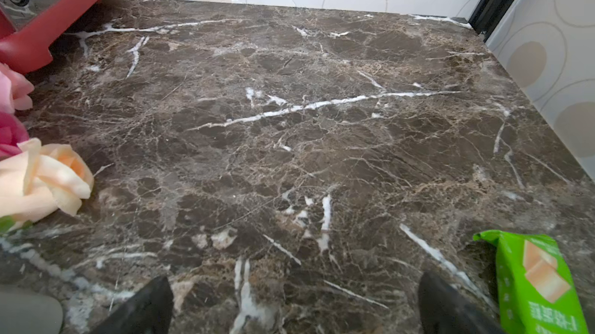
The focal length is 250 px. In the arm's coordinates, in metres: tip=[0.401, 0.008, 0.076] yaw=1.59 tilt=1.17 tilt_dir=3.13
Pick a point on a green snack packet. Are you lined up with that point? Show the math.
Green snack packet: pixel (542, 316)
Going straight down, the gripper lands at: (289, 316)
Offset right in the picture ≈ 0.133 m
Offset up in the picture ≈ -0.001 m
Picture right, in the arm's axes = (cos(yaw), sin(yaw)) = (cos(1.59), sin(1.59)) = (-0.019, 1.000)
Picture up, in the arm's axes = (-sin(yaw), cos(yaw)) = (-1.000, -0.019)
Move = offset right × picture right + offset up × picture up = 0.133 × (-0.019, 1.000) + (-0.001) × (-1.000, -0.019) = (-0.002, 0.133) m
Target = tip + move = (0.401, 0.008) + (-0.002, 0.133) = (0.399, 0.141) m
Distance to move = √((-0.002)² + 0.133²) = 0.133 m
Lined up (within 0.02 m)? 0.133 ≥ 0.02, so no
